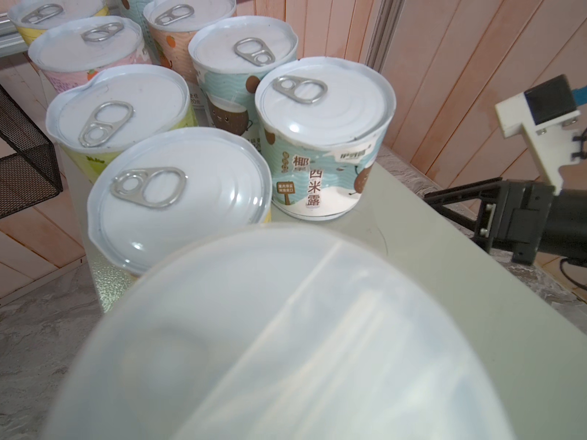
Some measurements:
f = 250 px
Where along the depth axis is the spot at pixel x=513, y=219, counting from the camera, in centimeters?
22.9 cm
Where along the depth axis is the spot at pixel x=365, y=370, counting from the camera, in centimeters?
6.7 cm
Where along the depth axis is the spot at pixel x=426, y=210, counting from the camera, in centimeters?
18.1 cm
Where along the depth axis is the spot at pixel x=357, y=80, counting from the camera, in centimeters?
15.0 cm
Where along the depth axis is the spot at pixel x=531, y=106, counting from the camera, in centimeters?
24.1 cm
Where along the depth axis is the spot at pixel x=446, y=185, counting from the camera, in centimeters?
73.6 cm
